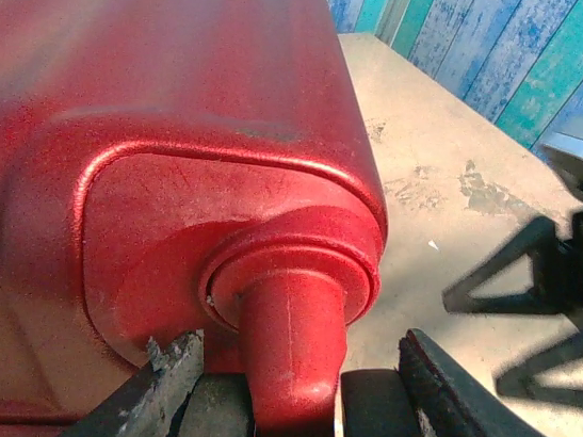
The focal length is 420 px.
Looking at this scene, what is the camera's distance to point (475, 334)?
40.3 cm

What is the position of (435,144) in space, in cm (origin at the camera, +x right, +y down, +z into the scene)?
(21.9, -11.3, 62.5)

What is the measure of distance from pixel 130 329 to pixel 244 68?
7.6 cm

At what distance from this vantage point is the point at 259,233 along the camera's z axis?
3.50 inches

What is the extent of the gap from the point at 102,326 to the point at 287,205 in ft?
0.192

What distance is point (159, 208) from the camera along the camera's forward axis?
89 mm

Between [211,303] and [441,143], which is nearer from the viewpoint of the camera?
[211,303]

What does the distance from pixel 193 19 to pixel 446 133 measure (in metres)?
0.599

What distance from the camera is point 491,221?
53.1cm

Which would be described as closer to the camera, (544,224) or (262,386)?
(262,386)

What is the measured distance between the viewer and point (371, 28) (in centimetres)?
88.3

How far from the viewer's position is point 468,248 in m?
0.485

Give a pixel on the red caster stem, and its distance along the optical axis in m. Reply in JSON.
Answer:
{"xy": [288, 352], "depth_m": 0.080}

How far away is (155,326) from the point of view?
10.9cm

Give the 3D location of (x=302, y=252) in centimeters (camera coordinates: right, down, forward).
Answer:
(0.2, 0.7, 8.9)

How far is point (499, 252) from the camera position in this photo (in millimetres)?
247

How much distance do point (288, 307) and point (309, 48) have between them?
0.087 metres
